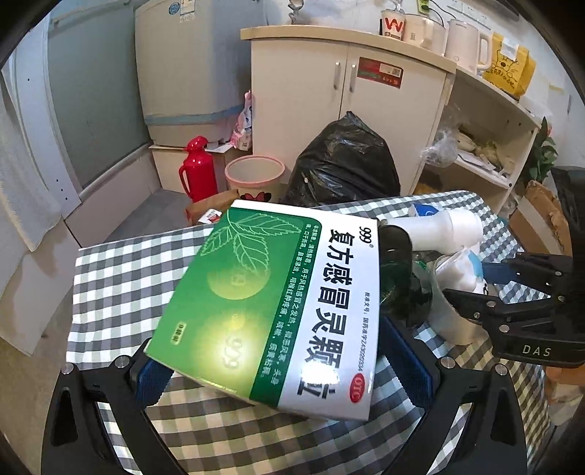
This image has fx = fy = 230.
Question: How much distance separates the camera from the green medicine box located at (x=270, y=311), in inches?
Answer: About 2.9 inches from the camera.

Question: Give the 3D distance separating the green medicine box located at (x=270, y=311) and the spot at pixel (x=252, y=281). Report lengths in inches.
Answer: 0.5 inches

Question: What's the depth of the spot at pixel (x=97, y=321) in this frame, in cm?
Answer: 13.2 centimeters, roughly.

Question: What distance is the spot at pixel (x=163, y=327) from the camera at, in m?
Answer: About 0.069 meters.

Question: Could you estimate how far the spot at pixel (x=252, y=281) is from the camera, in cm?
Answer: I'd say 8.1 centimeters.

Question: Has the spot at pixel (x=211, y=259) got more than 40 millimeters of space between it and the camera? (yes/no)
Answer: Yes

